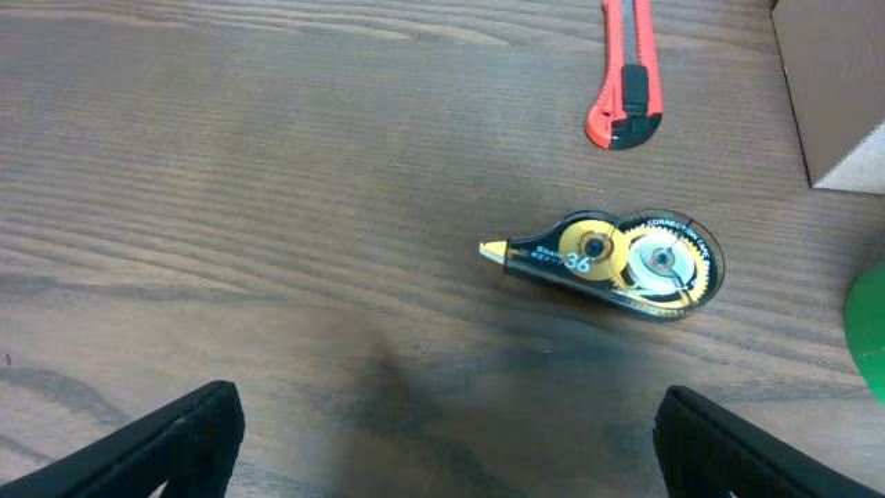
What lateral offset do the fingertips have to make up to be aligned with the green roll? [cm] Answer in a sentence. Measured left/right from the fingertips, the green roll sits 17.0 cm right.
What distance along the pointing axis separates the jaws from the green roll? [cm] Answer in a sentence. In the gripper's forward direction, the gap from the tips to the green roll measures 8.2 cm.
